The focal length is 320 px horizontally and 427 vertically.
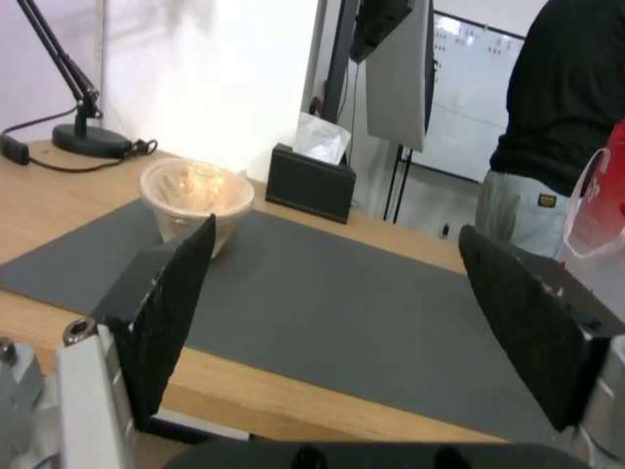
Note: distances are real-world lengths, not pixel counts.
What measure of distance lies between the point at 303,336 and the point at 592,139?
1127 millimetres

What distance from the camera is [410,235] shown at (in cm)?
79.8

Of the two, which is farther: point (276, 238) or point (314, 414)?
point (276, 238)

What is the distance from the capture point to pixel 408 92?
1.715 metres

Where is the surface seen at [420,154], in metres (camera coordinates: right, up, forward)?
(0.926, 0.510, 2.631)

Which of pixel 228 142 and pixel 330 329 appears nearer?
pixel 330 329

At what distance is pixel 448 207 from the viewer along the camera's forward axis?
291.4 cm

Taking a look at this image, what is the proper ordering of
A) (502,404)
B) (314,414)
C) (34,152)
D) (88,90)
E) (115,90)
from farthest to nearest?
1. (115,90)
2. (88,90)
3. (34,152)
4. (502,404)
5. (314,414)

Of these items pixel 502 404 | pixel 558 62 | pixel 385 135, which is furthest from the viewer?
pixel 385 135

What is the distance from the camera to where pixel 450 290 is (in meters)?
0.555

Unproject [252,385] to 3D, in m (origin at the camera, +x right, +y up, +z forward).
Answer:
(-0.050, -0.098, 0.273)

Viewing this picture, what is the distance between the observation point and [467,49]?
7.974ft

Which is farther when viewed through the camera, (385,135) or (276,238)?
(385,135)

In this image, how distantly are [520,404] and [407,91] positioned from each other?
159.5 centimetres

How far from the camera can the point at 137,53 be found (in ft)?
2.660

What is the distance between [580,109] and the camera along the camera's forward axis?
0.969 m

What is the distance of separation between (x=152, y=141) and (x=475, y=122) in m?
2.548

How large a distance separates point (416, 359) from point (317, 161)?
43.7 cm

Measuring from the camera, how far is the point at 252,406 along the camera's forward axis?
0.257 m

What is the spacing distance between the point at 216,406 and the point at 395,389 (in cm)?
17.1

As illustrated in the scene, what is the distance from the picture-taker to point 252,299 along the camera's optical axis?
14.84 inches

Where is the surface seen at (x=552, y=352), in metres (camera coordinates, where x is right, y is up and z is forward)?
(0.066, -0.024, 0.084)

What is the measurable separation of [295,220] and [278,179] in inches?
3.71
